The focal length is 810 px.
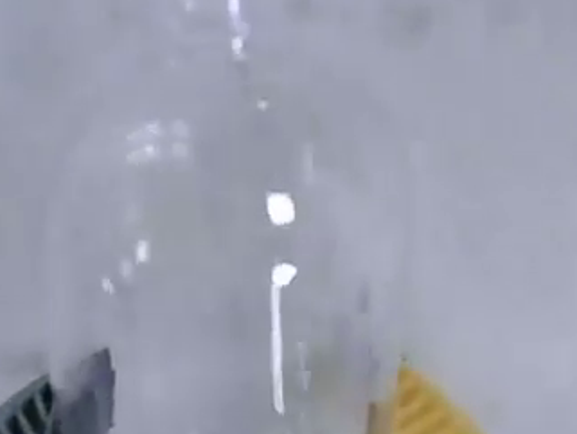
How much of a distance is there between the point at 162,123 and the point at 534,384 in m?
0.070

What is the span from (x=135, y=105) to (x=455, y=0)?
0.045 metres

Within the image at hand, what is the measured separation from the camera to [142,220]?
12.6 cm

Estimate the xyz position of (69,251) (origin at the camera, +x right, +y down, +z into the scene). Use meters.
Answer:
(-0.035, 0.005, 0.126)

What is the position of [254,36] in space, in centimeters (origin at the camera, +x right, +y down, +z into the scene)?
(-0.5, -2.4, 11.1)

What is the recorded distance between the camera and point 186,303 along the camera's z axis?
5.08 inches

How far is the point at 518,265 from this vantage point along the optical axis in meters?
0.122

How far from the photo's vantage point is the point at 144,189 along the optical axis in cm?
12.4

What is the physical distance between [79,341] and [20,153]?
3.7 centimetres

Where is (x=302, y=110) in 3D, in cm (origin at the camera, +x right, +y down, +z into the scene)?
(0.2, -1.6, 12.1)

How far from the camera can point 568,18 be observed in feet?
0.351

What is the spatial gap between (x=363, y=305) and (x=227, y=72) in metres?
0.045

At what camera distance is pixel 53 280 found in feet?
0.406

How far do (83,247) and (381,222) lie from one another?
1.87 inches

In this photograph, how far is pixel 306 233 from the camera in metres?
0.130

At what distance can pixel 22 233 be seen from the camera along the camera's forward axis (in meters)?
0.114

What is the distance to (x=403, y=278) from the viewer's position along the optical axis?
12.9cm

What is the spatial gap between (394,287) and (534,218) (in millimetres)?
25
